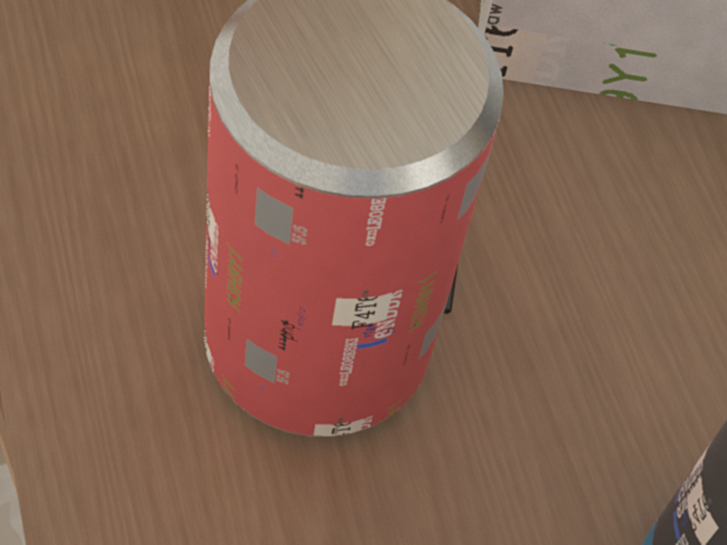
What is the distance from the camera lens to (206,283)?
0.376 m

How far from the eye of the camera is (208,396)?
40.1 cm

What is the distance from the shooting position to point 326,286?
0.328 m

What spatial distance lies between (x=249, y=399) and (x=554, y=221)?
0.121m

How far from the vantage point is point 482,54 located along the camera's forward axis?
31.8 cm

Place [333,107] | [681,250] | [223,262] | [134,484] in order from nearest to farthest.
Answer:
1. [333,107]
2. [223,262]
3. [134,484]
4. [681,250]

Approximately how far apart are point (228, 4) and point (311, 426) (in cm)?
16.8

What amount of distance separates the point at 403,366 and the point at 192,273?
0.082 m

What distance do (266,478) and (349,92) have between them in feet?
0.419

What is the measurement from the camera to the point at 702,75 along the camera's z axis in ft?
1.524

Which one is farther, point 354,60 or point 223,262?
point 223,262

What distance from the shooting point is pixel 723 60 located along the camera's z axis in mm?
457

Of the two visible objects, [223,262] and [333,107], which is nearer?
[333,107]

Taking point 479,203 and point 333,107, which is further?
point 479,203

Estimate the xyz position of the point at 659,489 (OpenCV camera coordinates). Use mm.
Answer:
(84, 61, 399)

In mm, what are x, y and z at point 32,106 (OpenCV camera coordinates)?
(-106, -53, 450)

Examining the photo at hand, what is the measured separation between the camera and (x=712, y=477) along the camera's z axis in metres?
0.329

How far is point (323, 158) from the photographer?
29.7cm

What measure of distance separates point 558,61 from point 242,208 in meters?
0.182

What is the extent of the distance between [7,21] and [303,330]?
18.8 cm

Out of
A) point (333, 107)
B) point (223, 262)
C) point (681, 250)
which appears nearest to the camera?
point (333, 107)

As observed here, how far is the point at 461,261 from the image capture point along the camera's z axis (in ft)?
1.427

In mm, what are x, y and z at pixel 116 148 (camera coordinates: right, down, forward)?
(-78, -39, 445)
